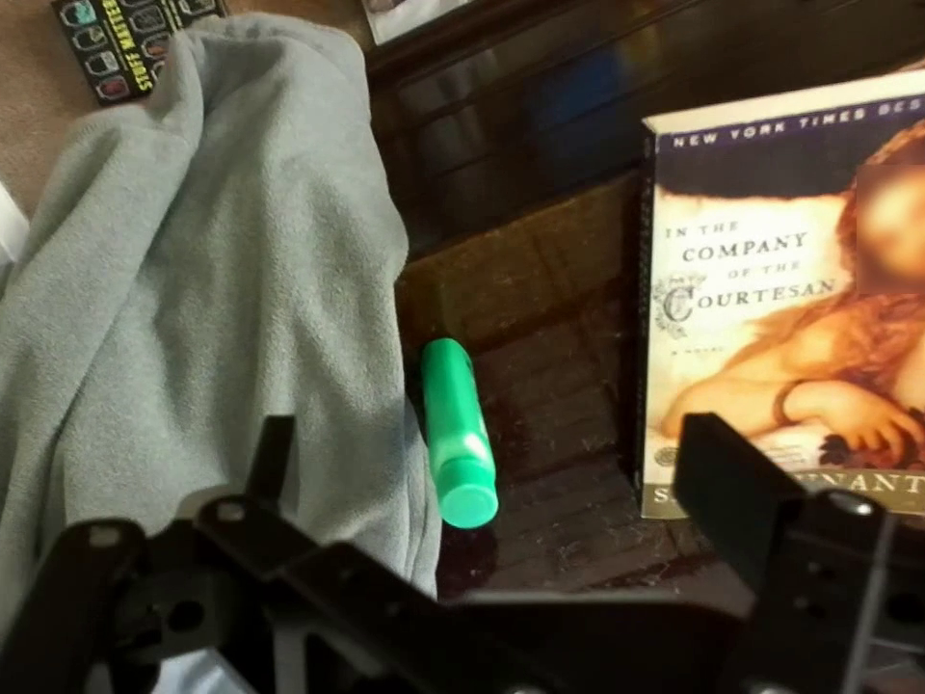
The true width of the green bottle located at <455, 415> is 2.5 cm.
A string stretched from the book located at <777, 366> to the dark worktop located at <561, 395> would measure 9.4 cm.
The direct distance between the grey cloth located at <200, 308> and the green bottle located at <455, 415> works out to 12.3 cm.
